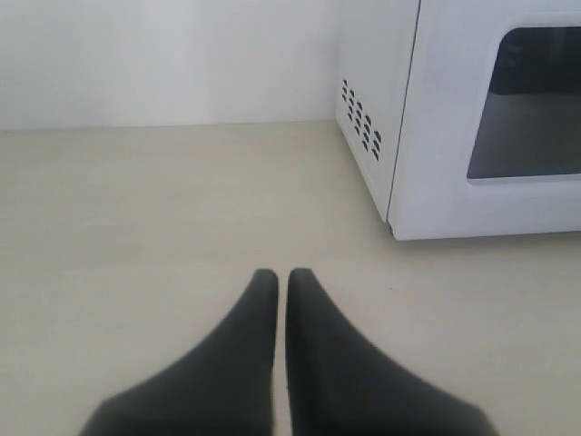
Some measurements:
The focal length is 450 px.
The distance from the gripper fingertips to the microwave @ (x=458, y=91) is what? A rough figure will do.

The microwave @ (x=458, y=91) is 25 cm away.

